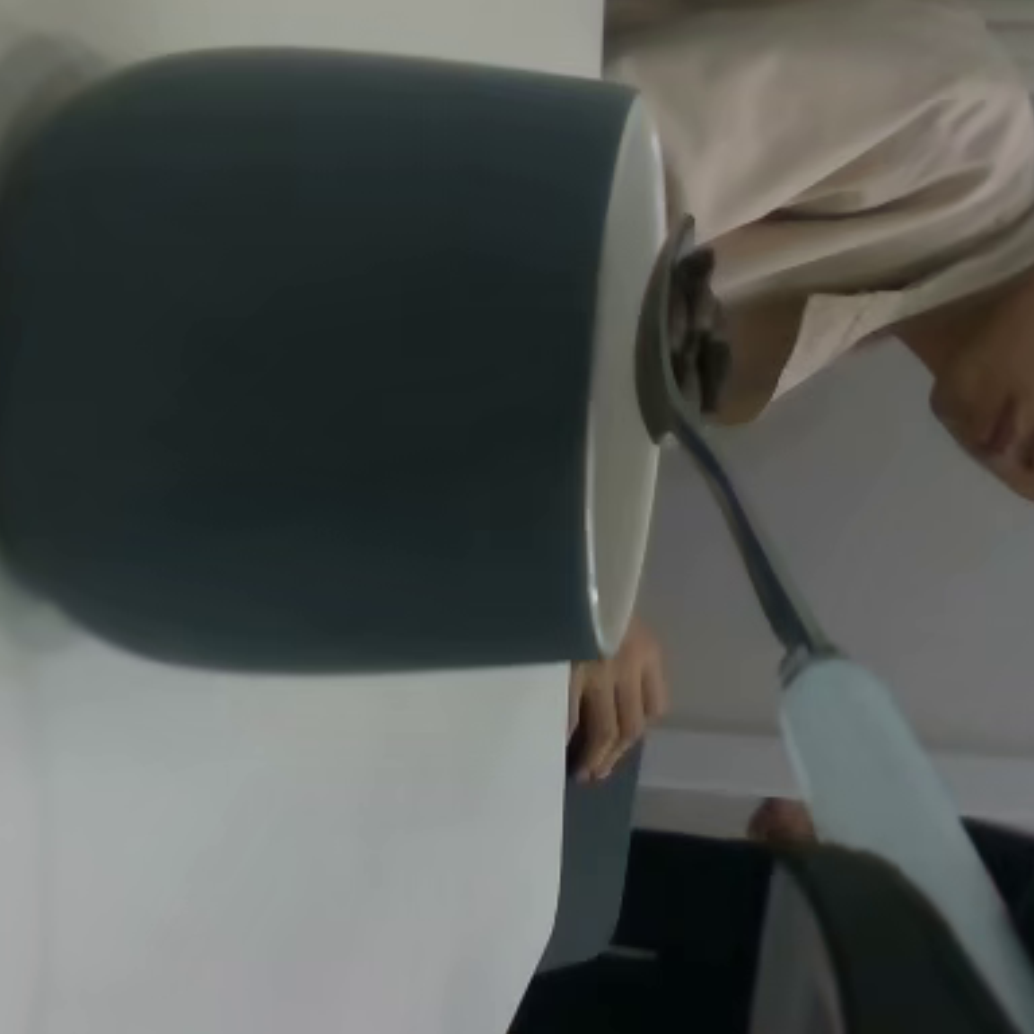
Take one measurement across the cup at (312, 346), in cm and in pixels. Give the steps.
True span: about 9.0 cm
Edge pixels: (308, 672), (316, 53)
Apparent span = sqrt((316 - 308)^2 + (672 - 53)^2) = 619 px
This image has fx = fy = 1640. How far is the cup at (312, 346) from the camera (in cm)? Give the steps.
Depth = focal length * true span / apparent span = 1640 * 9.0 / 619 = 23.8 cm
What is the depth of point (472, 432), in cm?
21.7
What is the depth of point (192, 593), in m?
0.231
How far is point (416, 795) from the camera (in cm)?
51.2
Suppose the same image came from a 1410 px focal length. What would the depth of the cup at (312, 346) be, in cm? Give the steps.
Depth = focal length * true span / apparent span = 1410 * 9.0 / 619 = 20.5 cm
